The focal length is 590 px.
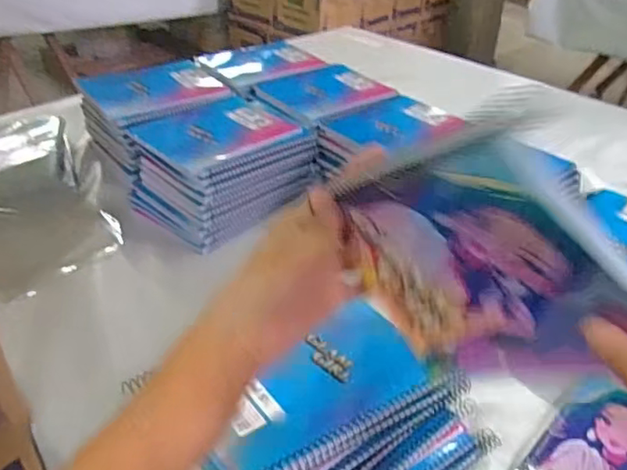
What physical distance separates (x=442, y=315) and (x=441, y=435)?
0.746 ft

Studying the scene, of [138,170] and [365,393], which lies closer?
[365,393]

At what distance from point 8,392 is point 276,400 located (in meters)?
0.25

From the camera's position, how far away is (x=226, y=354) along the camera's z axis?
34.6 cm

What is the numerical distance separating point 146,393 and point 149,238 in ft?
1.64

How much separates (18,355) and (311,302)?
1.361ft

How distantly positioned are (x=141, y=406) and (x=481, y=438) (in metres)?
0.34

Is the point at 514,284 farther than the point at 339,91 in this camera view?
No

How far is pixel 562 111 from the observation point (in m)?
1.16

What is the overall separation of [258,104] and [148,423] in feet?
2.23

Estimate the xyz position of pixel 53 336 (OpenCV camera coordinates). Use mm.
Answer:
(-292, 115, 677)

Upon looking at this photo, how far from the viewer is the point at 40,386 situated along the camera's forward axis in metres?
0.60

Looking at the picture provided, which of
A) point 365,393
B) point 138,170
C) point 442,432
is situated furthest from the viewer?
point 138,170

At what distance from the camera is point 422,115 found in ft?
3.04

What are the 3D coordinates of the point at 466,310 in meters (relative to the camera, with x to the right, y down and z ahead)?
(0.087, 0.043, 0.331)

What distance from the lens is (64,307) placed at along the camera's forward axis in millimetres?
718

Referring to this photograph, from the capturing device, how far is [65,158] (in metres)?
0.97

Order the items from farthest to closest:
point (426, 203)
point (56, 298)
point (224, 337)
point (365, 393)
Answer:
point (56, 298) > point (365, 393) > point (224, 337) > point (426, 203)

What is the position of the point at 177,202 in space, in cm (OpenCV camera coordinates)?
(-18.3, -4.4, 80.4)

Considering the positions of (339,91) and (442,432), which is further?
(339,91)

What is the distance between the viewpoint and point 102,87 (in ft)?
3.11

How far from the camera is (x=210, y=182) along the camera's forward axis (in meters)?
0.77

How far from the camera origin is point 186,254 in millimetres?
796
